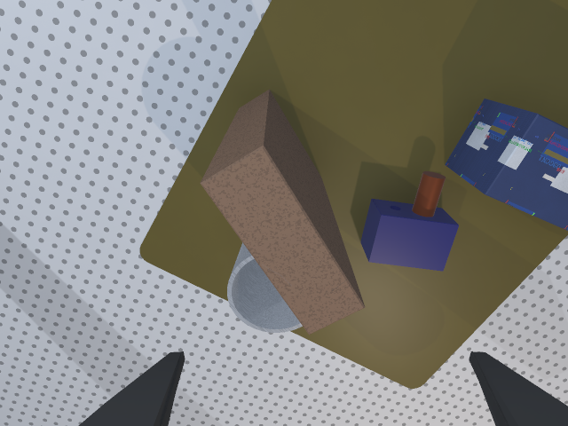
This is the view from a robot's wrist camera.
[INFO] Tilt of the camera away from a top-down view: 23 deg
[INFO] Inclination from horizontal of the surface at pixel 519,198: 0 deg
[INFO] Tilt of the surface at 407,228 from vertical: 90 deg
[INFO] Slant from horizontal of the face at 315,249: 0 deg
